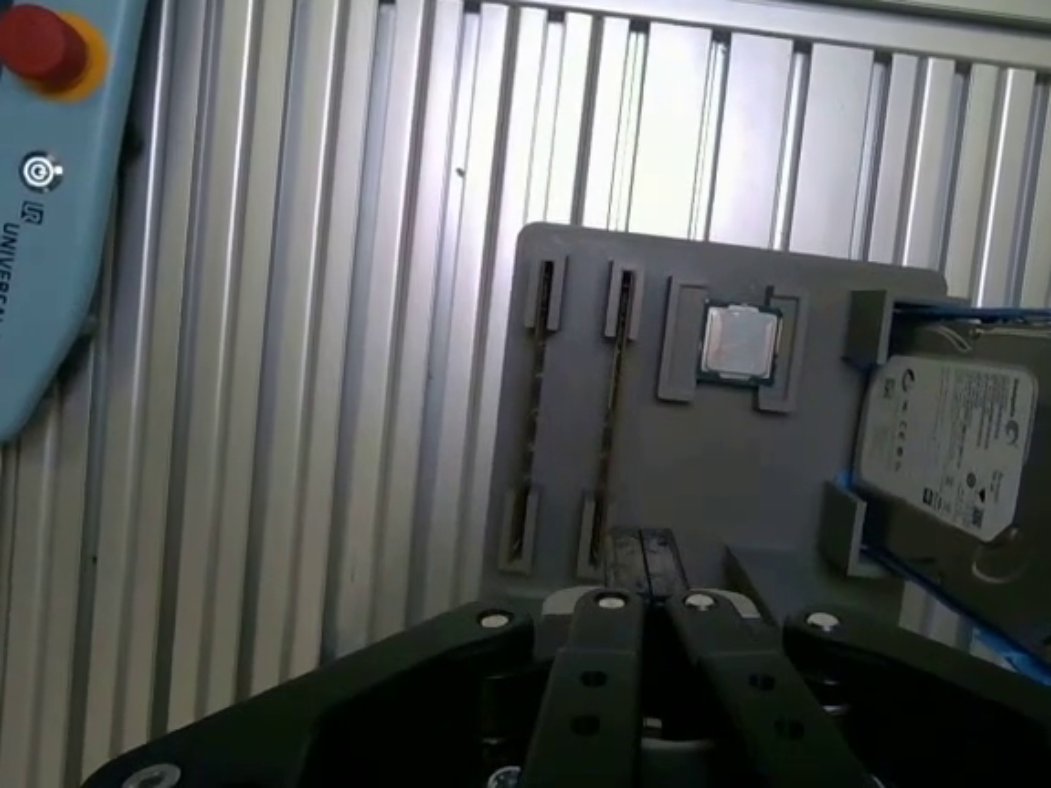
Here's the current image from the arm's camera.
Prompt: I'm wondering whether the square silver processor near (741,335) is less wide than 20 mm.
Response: No.

